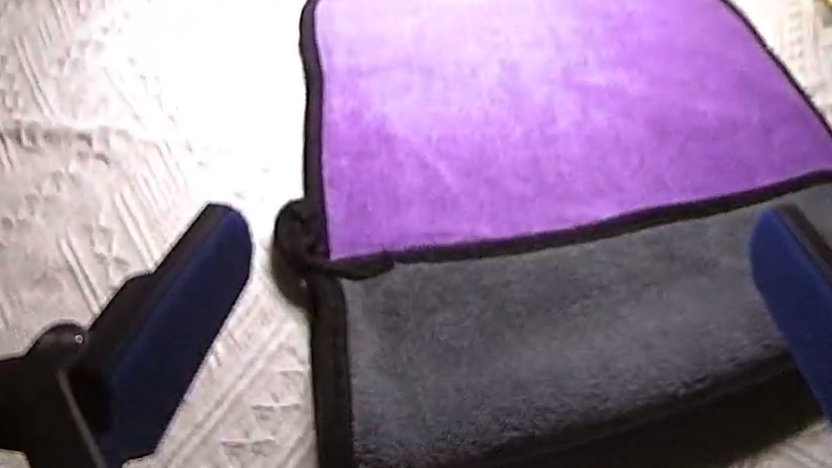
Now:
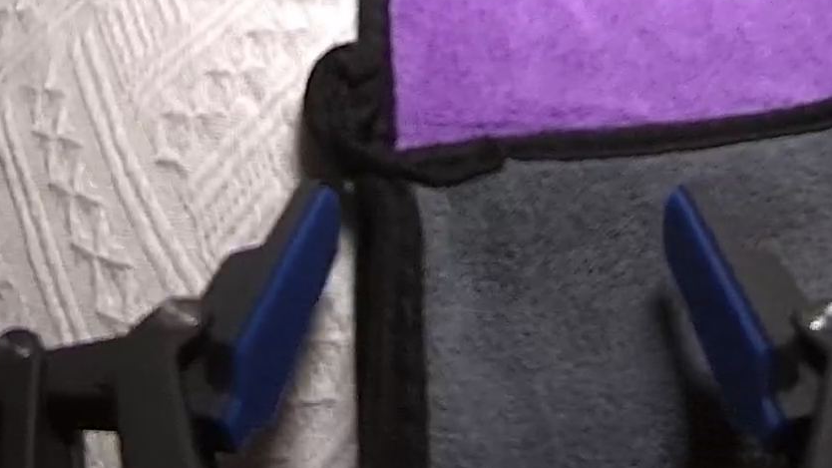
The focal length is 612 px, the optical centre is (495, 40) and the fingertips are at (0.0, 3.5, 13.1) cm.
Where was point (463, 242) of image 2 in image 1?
[370, 309]
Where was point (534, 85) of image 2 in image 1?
[414, 219]
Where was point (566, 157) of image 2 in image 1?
[432, 260]
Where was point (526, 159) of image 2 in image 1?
[407, 262]
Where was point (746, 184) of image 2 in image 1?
[553, 272]
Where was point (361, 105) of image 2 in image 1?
[308, 234]
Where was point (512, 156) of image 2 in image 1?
[399, 261]
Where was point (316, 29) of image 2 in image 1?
[279, 190]
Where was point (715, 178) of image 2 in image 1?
[531, 269]
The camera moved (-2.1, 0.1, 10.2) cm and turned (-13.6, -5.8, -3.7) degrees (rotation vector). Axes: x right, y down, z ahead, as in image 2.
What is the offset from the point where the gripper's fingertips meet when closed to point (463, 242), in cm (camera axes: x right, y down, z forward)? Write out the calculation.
In image 1: (370, 309)
Lens distortion: too large to triangulate
Depth ≈ 12.7 cm
Right of the camera ≈ -0.7 cm
Down from the camera ≈ 4.4 cm
From the fingertips = (right, down, depth) - fingertips = (-0.7, 4.4, 12.7) - (0.0, 3.5, 13.1) = (-0.7, 0.9, -0.4) cm
Would closing now pinch that exact spot? yes
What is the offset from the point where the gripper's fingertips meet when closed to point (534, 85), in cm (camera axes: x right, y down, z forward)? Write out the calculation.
In image 1: (414, 219)
Lens distortion: small
With the camera's turn undone = (414, 219) rotated by (13.6, 5.8, 3.7) degrees = (472, 65)
Shift in x = 472 - 534 = -62 px
Pixels from centre = 472 - 495 = -23 px
Depth = (focal length × move right - pixels from centre × move ahead) / shift = (612 × (-2.1) - (-23) × 10.2) / (-62) = (-1285.2 - (-234.6)) / (-62) = -1050.6 / (-62) = 16.9 cm
Right of the camera = (x - centre x) × depth / focal length = (534 - 495) × 16.9 / 612 = 1.1 cm
Down from the camera = (y - centre y) × depth / focal length = (85 - 40) × 16.9 / 612 = 1.2 cm
From the fingertips = (right, down, depth) - fingertips = (1.1, 1.2, 16.9) - (0.0, 3.5, 13.1) = (1.1, -2.3, 3.8) cm
Would closing now pinch that exact spot? no
